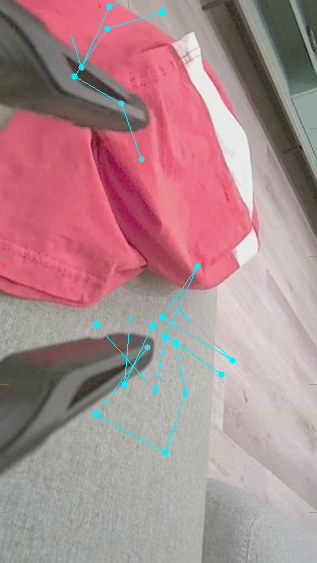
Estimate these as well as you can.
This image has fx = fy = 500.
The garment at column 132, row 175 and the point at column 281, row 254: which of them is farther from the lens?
The point at column 281, row 254
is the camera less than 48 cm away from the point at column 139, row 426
Yes
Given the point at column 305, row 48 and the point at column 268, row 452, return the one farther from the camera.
The point at column 305, row 48
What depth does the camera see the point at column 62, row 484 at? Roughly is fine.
27 cm
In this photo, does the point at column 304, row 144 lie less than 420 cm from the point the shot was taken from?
Yes
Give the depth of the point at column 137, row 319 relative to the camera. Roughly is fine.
36 cm
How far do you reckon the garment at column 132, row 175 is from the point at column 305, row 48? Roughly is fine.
209 cm
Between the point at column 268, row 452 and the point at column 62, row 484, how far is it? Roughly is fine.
144 cm
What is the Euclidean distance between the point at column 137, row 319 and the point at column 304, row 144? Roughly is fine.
220 cm
